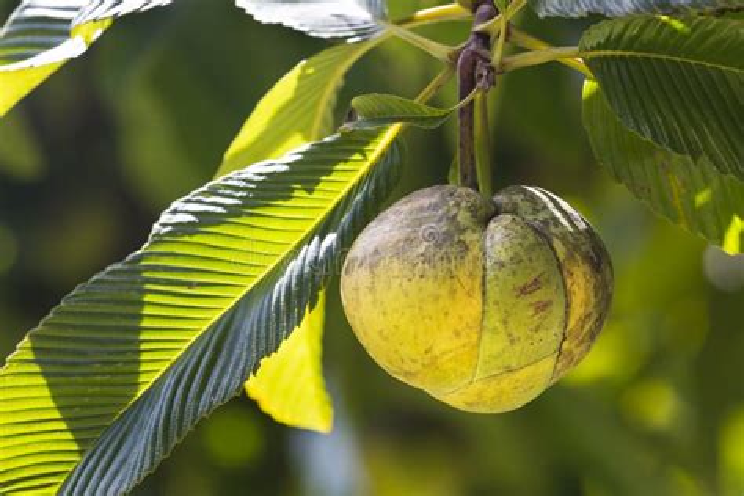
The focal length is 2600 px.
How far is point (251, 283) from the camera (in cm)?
108.9
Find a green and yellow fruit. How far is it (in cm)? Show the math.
Location: (479, 292)
Endpoints: (341, 292), (611, 292)
Apparent size = 611 - 341 = 270 px
Actual size: about 10.5 cm
Distance = focal length * actual size / apparent size = 2600 * 10.5 / 270 = 101.1 cm
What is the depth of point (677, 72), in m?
1.054
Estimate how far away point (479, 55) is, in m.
1.063
